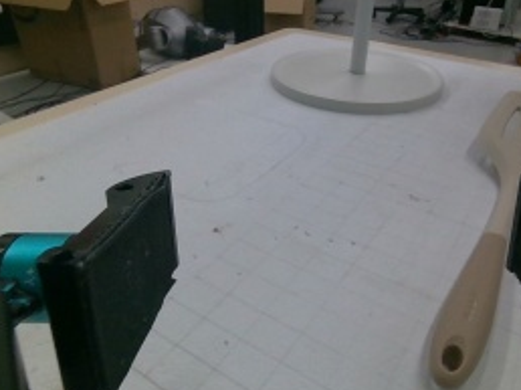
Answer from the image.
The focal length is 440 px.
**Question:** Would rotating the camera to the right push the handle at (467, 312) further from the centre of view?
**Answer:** no

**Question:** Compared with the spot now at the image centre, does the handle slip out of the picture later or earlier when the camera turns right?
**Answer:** later

